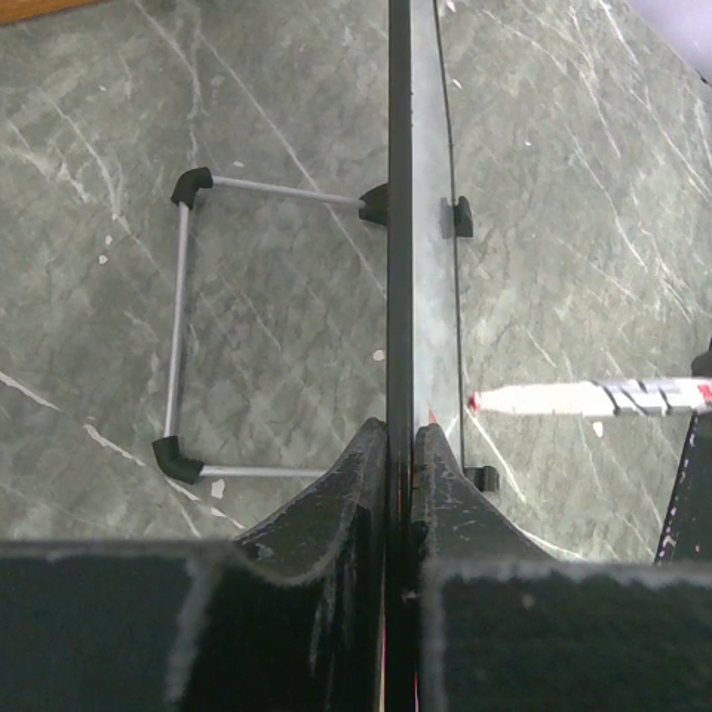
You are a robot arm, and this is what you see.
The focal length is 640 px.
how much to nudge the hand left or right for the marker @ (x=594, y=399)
Right by 4.8 centimeters.
